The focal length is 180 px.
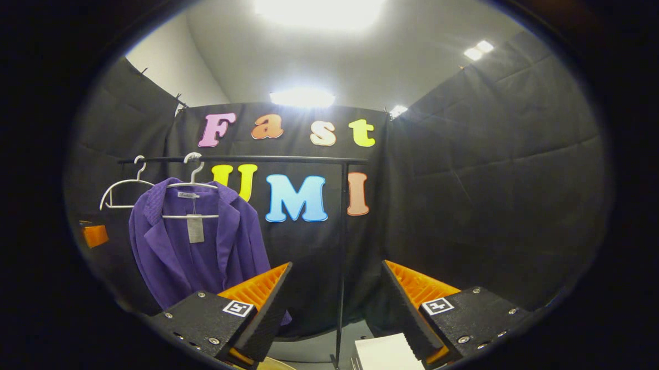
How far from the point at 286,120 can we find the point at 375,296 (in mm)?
1660

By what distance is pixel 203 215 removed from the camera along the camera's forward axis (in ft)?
1.389

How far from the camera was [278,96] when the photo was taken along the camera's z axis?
2.504m

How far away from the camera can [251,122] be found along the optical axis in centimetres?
116.7

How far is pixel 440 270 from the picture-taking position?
0.639m

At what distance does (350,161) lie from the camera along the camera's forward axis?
46.8 centimetres

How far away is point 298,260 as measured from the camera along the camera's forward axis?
98.0 centimetres

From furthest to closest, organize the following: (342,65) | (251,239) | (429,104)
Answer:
1. (342,65)
2. (429,104)
3. (251,239)

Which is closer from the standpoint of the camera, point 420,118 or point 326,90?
point 420,118

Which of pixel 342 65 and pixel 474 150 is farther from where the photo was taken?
pixel 342 65

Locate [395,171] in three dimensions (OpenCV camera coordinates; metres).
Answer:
(0.444, -0.099, 1.138)

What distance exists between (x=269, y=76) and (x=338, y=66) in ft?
3.303

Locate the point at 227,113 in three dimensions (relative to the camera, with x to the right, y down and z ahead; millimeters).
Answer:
(-820, -641, 1141)

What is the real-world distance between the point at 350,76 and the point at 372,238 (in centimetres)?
239.8

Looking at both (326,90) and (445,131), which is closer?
(445,131)

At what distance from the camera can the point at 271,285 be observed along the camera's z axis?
0.355ft

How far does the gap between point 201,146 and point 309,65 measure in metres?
1.824

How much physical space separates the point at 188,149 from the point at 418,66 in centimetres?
278.6

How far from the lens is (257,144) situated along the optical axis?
1142 mm

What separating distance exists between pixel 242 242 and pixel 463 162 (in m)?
0.900

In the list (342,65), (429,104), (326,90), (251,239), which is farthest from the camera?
(326,90)

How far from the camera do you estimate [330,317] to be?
976 millimetres

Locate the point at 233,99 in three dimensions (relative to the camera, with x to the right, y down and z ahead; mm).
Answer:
(-1724, -1718, 2499)
